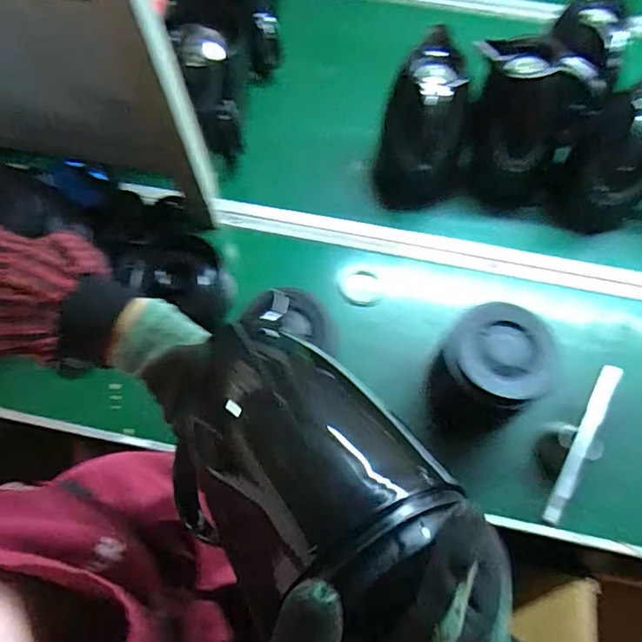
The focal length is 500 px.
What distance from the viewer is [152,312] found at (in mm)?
382

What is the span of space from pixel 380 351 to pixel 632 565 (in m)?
0.381

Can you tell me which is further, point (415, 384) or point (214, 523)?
point (415, 384)

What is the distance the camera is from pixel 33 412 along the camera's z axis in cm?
63.0

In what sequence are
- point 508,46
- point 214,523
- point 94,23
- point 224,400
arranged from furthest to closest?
point 508,46 → point 94,23 → point 224,400 → point 214,523

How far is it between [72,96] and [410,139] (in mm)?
433

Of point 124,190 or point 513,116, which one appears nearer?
point 513,116

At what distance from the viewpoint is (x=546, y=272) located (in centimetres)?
68.6

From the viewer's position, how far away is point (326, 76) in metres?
0.847

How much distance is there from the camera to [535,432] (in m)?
0.609

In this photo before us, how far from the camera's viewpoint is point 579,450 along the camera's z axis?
0.548 metres

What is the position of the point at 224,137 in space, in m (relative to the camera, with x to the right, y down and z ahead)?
(-0.140, -0.268, 0.730)

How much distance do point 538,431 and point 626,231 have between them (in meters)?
0.324

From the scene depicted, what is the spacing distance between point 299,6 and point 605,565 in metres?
0.963

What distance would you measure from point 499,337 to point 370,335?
0.184 m

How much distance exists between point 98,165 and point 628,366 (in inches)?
30.62

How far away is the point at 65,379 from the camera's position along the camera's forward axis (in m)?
0.649

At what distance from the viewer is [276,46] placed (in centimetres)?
80.7

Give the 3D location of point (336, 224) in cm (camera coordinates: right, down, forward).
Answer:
(2.2, -14.0, 73.0)

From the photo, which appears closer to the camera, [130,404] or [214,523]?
[214,523]

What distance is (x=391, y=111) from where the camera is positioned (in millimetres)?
697

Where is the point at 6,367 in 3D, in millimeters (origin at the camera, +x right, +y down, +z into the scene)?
(-396, 59, 631)

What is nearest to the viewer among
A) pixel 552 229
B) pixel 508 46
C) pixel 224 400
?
pixel 224 400
